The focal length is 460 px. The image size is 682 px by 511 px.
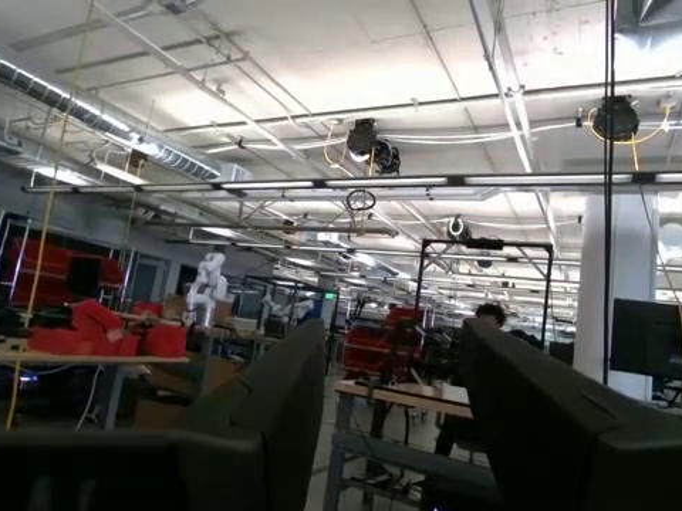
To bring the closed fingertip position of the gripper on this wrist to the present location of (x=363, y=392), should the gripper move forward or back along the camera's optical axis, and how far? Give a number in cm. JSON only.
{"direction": "forward", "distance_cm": 227.8}

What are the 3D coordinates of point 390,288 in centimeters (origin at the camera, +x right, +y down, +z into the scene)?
(56.4, 38.4, 528.2)

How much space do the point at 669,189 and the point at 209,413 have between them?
4156 mm

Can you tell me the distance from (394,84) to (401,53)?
33.3 cm

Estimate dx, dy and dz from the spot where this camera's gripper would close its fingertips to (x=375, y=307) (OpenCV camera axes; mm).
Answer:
(382, 566, 5080)

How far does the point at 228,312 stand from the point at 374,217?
2.106 m

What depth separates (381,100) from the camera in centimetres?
368.6

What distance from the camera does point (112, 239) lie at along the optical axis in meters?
4.795

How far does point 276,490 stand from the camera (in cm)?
6.4

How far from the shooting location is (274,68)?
3482 millimetres

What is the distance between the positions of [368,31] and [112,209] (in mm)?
3345

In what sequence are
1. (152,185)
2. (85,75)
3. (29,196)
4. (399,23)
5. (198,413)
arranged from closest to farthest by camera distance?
(198,413) → (399,23) → (85,75) → (29,196) → (152,185)

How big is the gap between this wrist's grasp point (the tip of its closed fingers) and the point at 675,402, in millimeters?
2816

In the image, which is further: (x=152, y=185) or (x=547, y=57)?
(x=152, y=185)

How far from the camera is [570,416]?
0.062 metres

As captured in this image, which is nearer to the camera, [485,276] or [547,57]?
[547,57]

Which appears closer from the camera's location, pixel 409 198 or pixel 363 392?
pixel 363 392

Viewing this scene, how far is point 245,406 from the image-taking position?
6.4 centimetres

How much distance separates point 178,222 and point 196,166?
2.199 ft

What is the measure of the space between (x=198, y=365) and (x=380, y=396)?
1.709 meters

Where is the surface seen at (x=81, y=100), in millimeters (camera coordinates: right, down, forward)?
(-2191, -1314, 3894)

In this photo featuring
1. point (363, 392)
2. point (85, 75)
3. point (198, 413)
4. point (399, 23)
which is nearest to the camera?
point (198, 413)

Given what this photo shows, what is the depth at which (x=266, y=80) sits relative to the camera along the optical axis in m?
3.618

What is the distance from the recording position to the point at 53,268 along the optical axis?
4076 millimetres

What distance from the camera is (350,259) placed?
5.250 m

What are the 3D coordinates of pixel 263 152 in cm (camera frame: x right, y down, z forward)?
(-80.4, -107.0, 480.4)

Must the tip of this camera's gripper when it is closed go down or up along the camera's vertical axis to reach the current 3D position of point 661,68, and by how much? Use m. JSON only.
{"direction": "up", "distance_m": 1.151}
